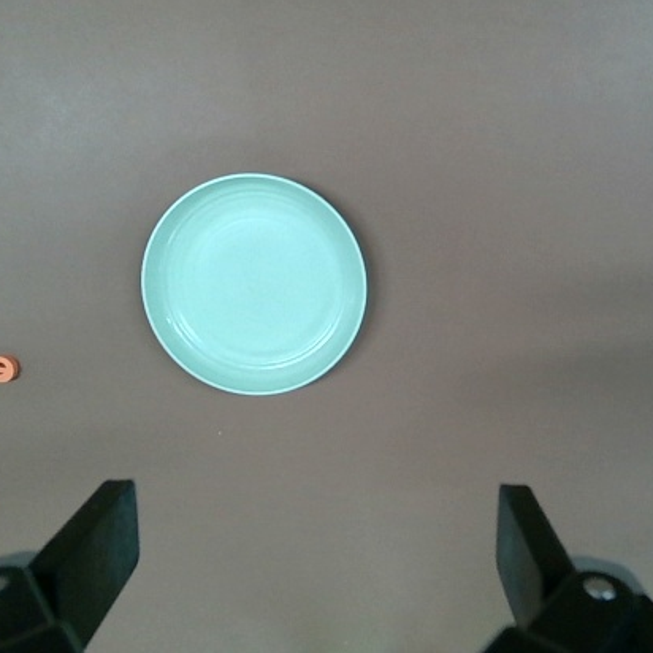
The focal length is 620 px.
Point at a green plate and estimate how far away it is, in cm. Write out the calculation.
Pixel: (252, 284)
Endpoints: (141, 284), (366, 284)
Span in the image = 366 - 141 = 225 px
Actual span ~ 19.9 cm
Distance = focal length * actual span / span in the image = 620 * 19.9 / 225 = 54.8 cm
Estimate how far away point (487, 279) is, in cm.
56.3
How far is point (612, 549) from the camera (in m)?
0.61
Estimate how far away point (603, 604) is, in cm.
10.0
